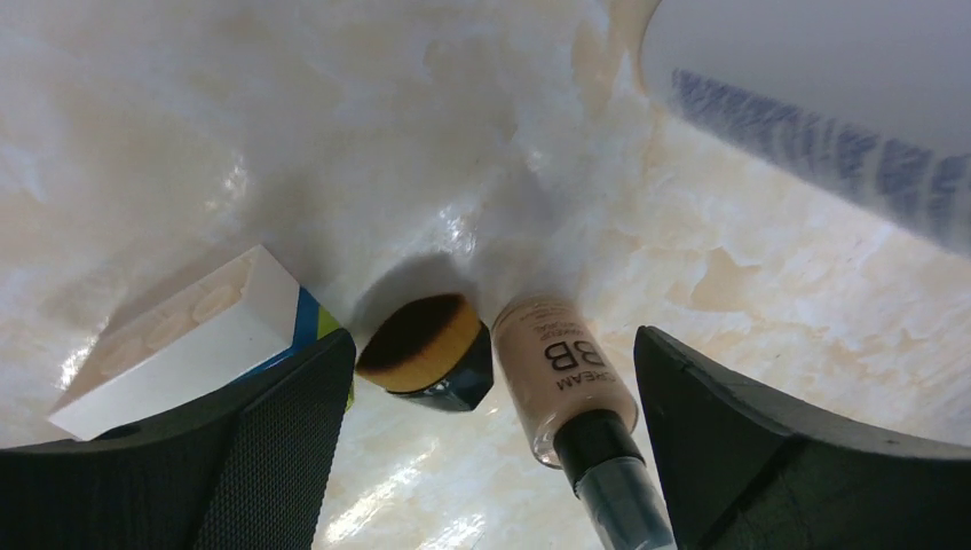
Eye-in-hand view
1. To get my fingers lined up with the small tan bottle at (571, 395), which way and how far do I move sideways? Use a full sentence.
The TCP must translate sideways to align with the small tan bottle at (571, 395), by 23 millimeters to the right.
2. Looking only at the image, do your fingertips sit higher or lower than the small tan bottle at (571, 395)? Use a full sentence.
The fingertips are higher in the image.
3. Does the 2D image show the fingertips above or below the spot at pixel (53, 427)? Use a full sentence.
In the 2D image, the fingertips are above the spot at pixel (53, 427).
